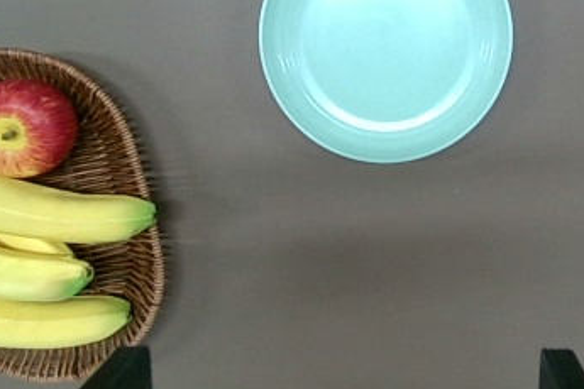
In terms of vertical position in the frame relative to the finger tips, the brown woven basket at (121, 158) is further up.
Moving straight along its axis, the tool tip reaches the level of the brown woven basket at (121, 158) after 364 millimetres.
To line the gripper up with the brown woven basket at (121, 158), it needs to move 207 millimetres left.
